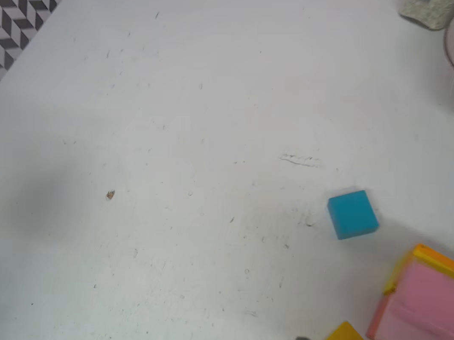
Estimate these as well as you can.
Input: How wide does the hand have to open to take the teal block at (351, 212)? No need to be exact.
Output: 3 cm
